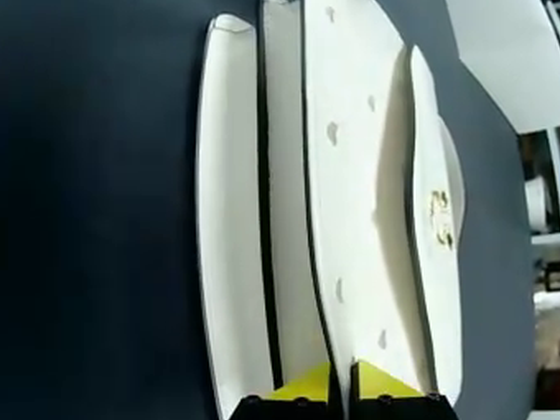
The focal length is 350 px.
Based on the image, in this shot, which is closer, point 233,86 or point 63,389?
point 63,389

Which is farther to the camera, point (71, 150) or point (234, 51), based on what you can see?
point (234, 51)

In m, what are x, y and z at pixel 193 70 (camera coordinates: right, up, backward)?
(-0.040, 0.062, -0.144)

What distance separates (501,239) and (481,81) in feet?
0.795

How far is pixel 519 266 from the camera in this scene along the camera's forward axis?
1.503 ft

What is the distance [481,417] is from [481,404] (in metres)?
0.019

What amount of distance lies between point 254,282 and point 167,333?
0.040m

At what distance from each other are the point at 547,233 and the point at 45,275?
2.518 m

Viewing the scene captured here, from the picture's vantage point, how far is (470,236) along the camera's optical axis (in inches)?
12.43

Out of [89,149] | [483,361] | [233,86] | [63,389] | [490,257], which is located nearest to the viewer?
[63,389]

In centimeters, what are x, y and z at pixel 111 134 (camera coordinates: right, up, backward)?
(-6.4, 2.8, -11.8)

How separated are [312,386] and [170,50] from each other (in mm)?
141

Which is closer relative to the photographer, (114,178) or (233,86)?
(114,178)

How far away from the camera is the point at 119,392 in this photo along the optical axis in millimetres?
102

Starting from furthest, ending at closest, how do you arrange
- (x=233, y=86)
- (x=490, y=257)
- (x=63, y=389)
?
1. (x=490, y=257)
2. (x=233, y=86)
3. (x=63, y=389)

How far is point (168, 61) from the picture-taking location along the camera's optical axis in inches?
5.37

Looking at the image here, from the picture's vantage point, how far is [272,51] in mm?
149

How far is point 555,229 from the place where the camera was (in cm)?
182.2

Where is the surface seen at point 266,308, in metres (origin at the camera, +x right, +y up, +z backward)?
(-0.006, -0.039, -0.135)

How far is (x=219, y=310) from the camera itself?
129 millimetres

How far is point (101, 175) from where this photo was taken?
0.114 metres

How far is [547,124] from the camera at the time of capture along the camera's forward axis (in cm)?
51.0
